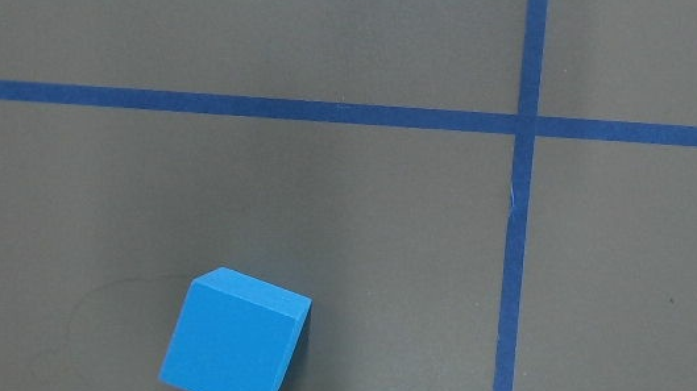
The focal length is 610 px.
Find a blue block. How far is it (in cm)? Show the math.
Position in the image: (240, 323)
Endpoints: (179, 319), (289, 359)
Size in the image = √((289 - 179)² + (359 - 319)²) = 117 px
True size ≈ 5.2 cm
Distance from the camera = focal length × true size / size in the image = 610 × 5.2 / 117 = 27.1 cm
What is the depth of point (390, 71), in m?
0.313
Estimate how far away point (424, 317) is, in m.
0.321
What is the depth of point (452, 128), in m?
0.314
